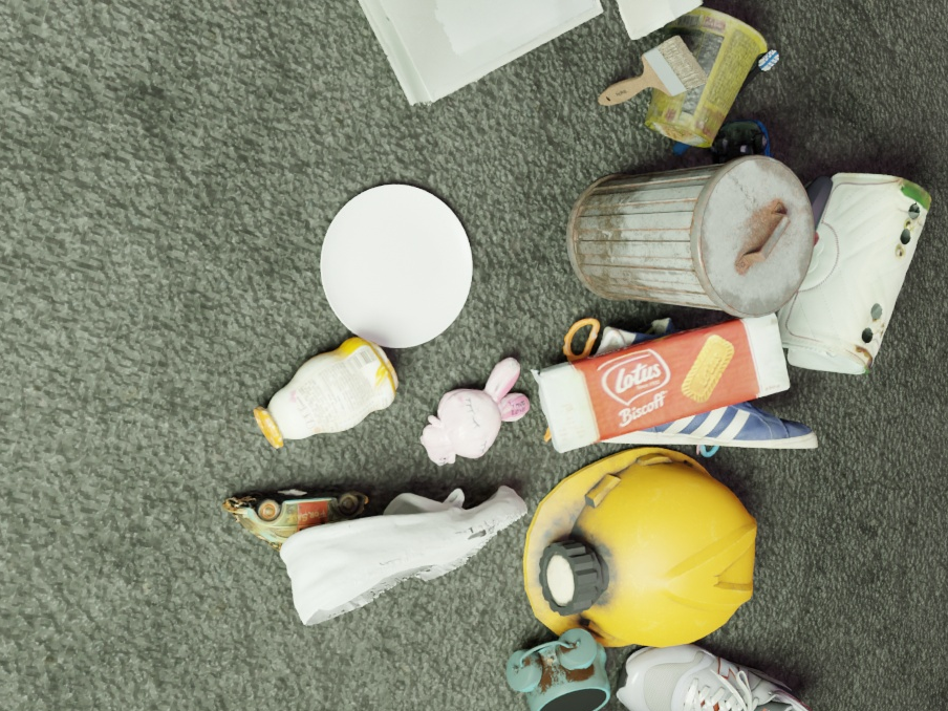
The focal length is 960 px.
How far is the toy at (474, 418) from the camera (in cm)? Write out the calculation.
Edges: (427, 455), (527, 396)
Real size across the view ~ 10.2 cm
Apparent size = sqrt((527 - 427)**2 + (455 - 396)**2) = 116 px
Depth = focal length * real size / apparent size = 960 * 10.2 / 116 = 84.4 cm
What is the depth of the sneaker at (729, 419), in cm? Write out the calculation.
Edges: (607, 440), (817, 440)
Real size across the view ~ 20.5 cm
Apparent size = 817 - 607 = 210 px
Depth = focal length * real size / apparent size = 960 * 20.5 / 210 = 93.7 cm
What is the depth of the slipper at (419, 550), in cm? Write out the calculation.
Edges: (290, 584), (519, 496)
Real size across the view ~ 20.1 cm
Apparent size = sqrt((519 - 290)**2 + (584 - 496)**2) = 245 px
Depth = focal length * real size / apparent size = 960 * 20.1 / 245 = 78.8 cm
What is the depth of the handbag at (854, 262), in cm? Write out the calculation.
Edges: (875, 174), (826, 371)
Real size across the view ~ 21.4 cm
Apparent size = sqrt((875 - 826)**2 + (371 - 174)**2) = 203 px
Depth = focal length * real size / apparent size = 960 * 21.4 / 203 = 101.2 cm
